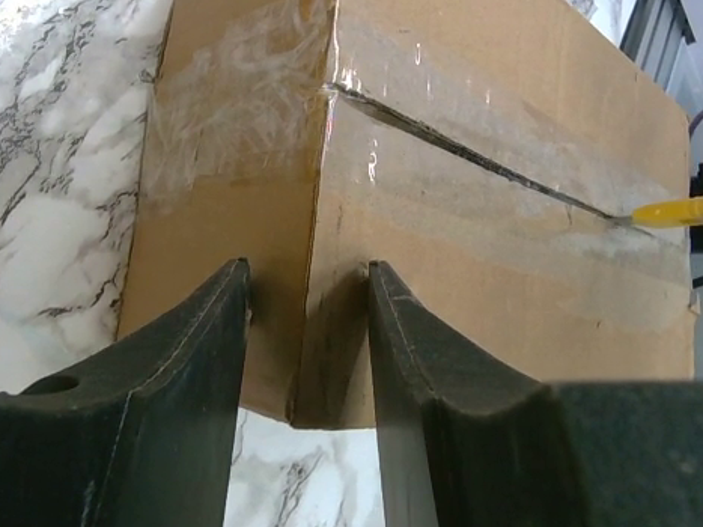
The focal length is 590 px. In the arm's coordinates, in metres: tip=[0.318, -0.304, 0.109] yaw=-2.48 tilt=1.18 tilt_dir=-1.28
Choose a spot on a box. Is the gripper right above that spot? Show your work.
Box: pixel (375, 88)
Spot straight below the gripper: (305, 274)
Offset right in the picture: about 0.014 m
Offset up in the picture: about 0.049 m
Picture right, in the arm's axes = (cos(yaw), sin(yaw)) = (cos(-2.48), sin(-2.48)) = (-0.789, -0.614)
Picture up, in the arm's axes = (-sin(yaw), cos(yaw)) = (0.614, -0.789)
Move = offset right * picture right + offset up * picture up = 0.014 * (-0.789, -0.614) + 0.049 * (0.614, -0.789) = (0.019, -0.047) m
Target = tip + move = (0.318, -0.304) + (0.019, -0.047) = (0.337, -0.351) m
Distance to move = sqrt(0.019^2 + (-0.047)^2) = 0.051 m
Lined up (within 0.02 m)? 0.051 >= 0.02, so no
